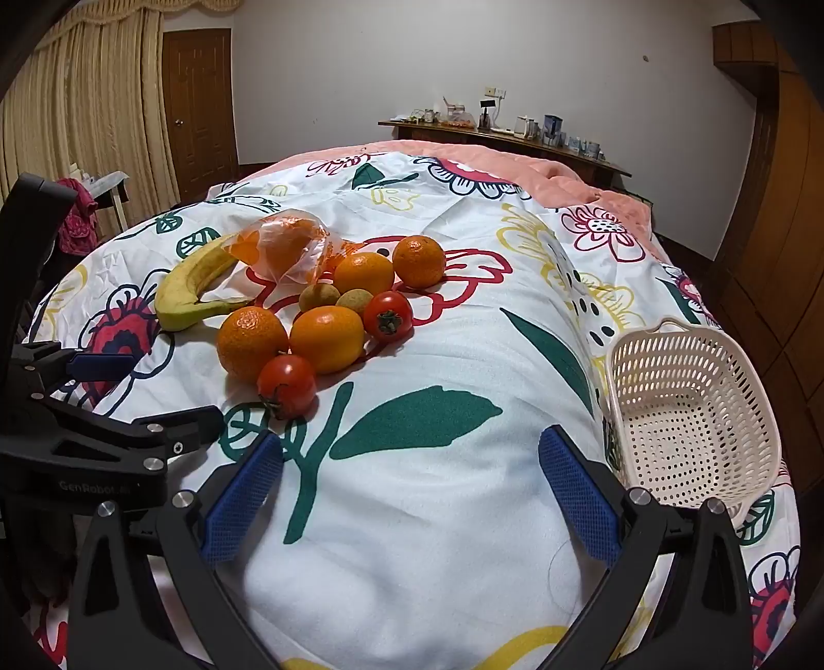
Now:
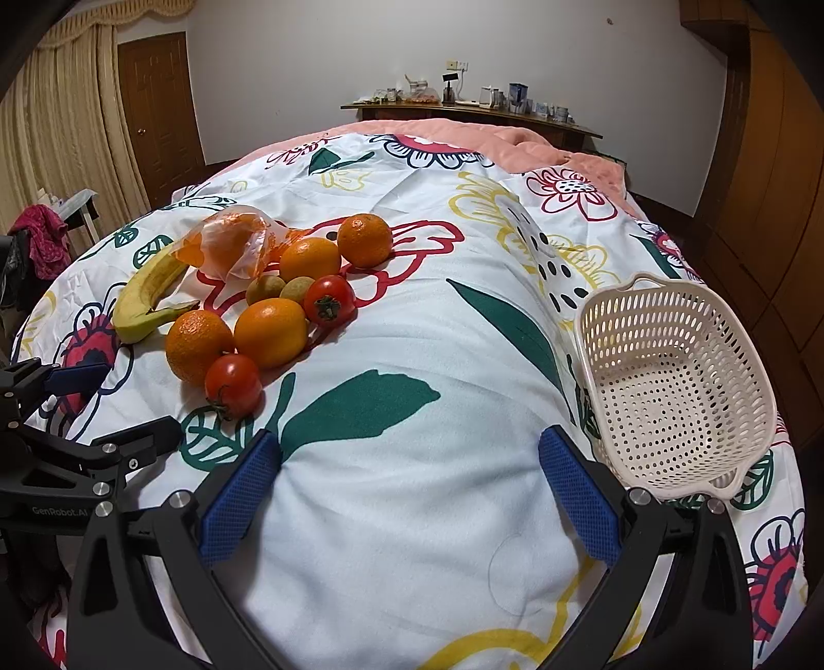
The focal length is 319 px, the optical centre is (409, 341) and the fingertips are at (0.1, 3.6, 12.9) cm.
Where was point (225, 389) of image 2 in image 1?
[282, 388]
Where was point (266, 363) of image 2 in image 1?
[322, 367]
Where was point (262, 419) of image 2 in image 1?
[317, 422]
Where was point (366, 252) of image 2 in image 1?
[422, 273]
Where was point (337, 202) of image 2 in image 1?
[386, 220]
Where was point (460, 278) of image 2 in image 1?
[511, 308]
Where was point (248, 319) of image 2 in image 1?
[308, 322]
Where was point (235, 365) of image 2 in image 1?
[293, 365]
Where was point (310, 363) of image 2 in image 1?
[369, 373]
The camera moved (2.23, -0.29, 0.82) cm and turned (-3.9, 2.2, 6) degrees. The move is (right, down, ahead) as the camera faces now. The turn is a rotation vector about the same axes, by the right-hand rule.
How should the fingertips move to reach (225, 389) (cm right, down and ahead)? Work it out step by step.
Same point in image 1: (282, 388)
Lens distortion: too large to triangulate
Estimated depth ≈ 12.1 cm
Right of the camera ≈ -8.0 cm
Down from the camera ≈ 2.1 cm
Offset = (right, down, depth) − fingertips = (-8.0, 2.1, 12.1) − (0.1, 3.6, 12.9) = (-8.1, -1.5, -0.8) cm
Is that point where the fingertips would close? no
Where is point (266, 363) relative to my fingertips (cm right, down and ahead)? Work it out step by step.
Same point in image 1: (322, 367)
Lens distortion: too large to triangulate
Estimated depth ≈ 14.7 cm
Right of the camera ≈ -7.1 cm
Down from the camera ≈ 1.1 cm
Offset = (right, down, depth) − fingertips = (-7.1, 1.1, 14.7) − (0.1, 3.6, 12.9) = (-7.2, -2.5, 1.8) cm
Is that point where the fingertips would close? no
